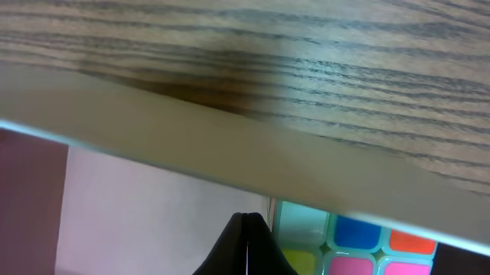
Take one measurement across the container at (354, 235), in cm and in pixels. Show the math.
True size: about 2.4 cm
Edge pixels: (327, 231), (380, 240)
Size in pixels = sqrt((380 - 327)^2 + (240 - 231)^2) = 54 px
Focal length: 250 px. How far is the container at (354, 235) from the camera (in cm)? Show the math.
Depth = focal length * true size / size in pixels = 250 * 2.4 / 54 = 11.1 cm
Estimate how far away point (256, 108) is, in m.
0.137
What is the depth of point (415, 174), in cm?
12.0
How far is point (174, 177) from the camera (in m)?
0.148
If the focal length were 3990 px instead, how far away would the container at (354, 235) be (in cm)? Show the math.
Depth = focal length * true size / size in pixels = 3990 * 2.4 / 54 = 177.3 cm
